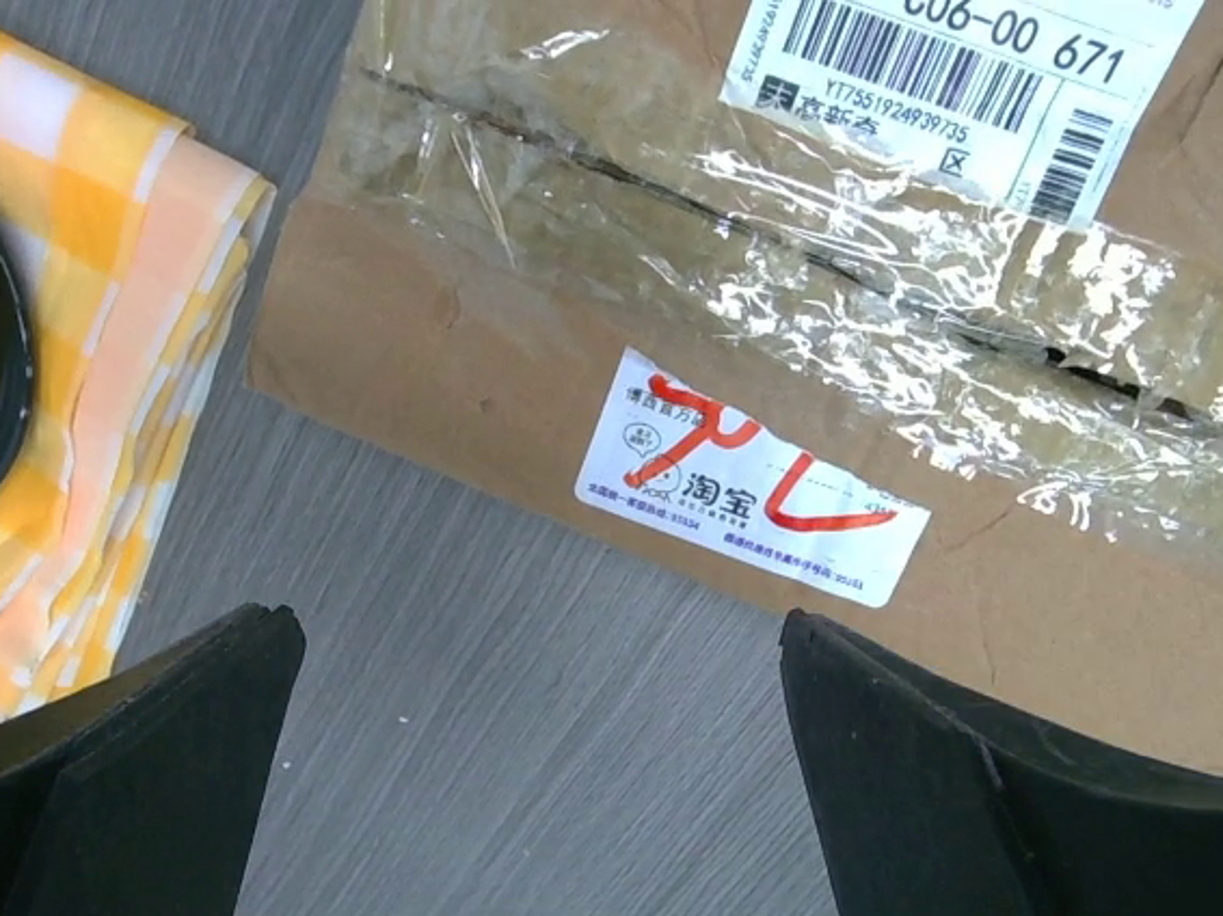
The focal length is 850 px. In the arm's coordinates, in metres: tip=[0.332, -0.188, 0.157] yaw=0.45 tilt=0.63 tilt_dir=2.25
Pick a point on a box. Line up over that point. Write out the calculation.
Box: pixel (519, 212)
Spot straight below the gripper: (571, 541)
Gap right in the image ≈ -0.012 m
Gap up in the image ≈ 0.072 m
Image right, in the arm's axes = (cos(yaw), sin(yaw)) = (cos(0.45), sin(0.45)) = (0.900, 0.435)
Image up, in the arm's axes = (-sin(yaw), cos(yaw)) = (-0.435, 0.900)
Move = gap right · image right + gap up · image up = -0.012 · (0.900, 0.435) + 0.072 · (-0.435, 0.900) = (-0.042, 0.060) m
Goal = tip + move = (0.332, -0.188) + (-0.042, 0.060) = (0.290, -0.128) m
Length of the move = √((-0.042)² + 0.060²) = 0.073 m
Lined up before the move (within 0.02 m)? 0.073 ≥ 0.02, so no
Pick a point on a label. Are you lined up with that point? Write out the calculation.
Label: pixel (683, 465)
Spot straight below the gripper: (571, 541)
Gap right in the image ≈ 0.025 m
Gap up in the image ≈ 0.019 m
Image right, in the arm's axes = (cos(yaw), sin(yaw)) = (cos(0.45), sin(0.45)) = (0.900, 0.435)
Image up, in the arm's axes = (-sin(yaw), cos(yaw)) = (-0.435, 0.900)
Move = gap right · image right + gap up · image up = 0.025 · (0.900, 0.435) + 0.019 · (-0.435, 0.900) = (0.014, 0.028) m
Goal = tip + move = (0.332, -0.188) + (0.014, 0.028) = (0.346, -0.160) m
Length of the move = √(0.014² + 0.028²) = 0.031 m
Lined up (within 0.02 m)? 0.031 ≥ 0.02, so no
